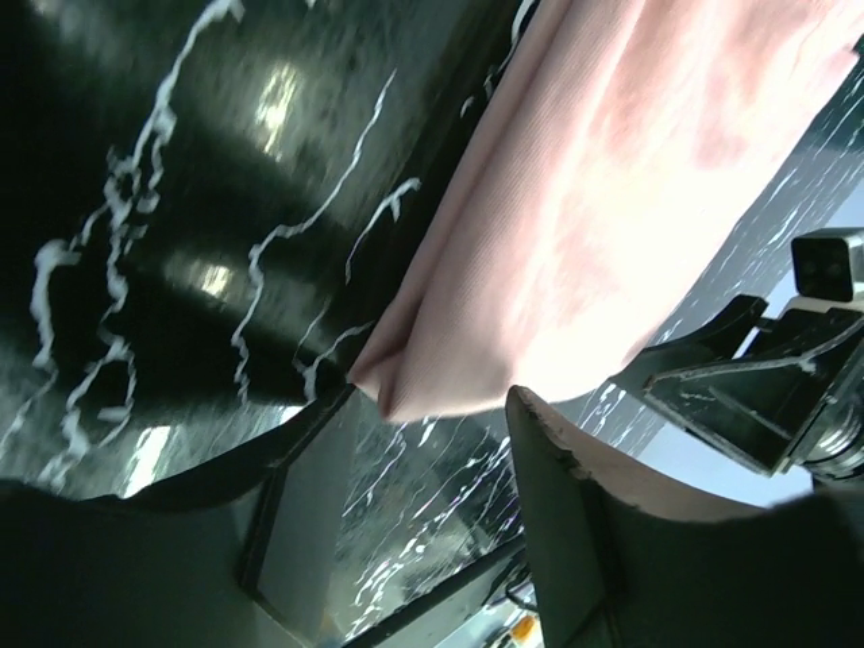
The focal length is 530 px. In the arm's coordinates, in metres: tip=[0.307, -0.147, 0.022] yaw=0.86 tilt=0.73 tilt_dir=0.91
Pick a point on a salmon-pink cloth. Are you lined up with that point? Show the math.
Salmon-pink cloth: at (640, 122)
Going straight down, the gripper lands at: (427, 397)
Gap right in the picture ≈ 0.067 m
Gap up in the picture ≈ 0.062 m
Picture right, in the arm's axes = (cos(yaw), sin(yaw)) = (cos(0.86), sin(0.86)) = (0.652, 0.758)
Picture up, in the arm's axes = (-sin(yaw), cos(yaw)) = (-0.758, 0.652)
Move = gap right * picture right + gap up * picture up = 0.067 * (0.652, 0.758) + 0.062 * (-0.758, 0.652) = (-0.003, 0.091) m
Goal = tip + move = (0.307, -0.147) + (-0.003, 0.091) = (0.304, -0.056) m
Length of the move = sqrt((-0.003)^2 + 0.091^2) = 0.091 m
Lined up (within 0.02 m)? 0.091 >= 0.02, so no
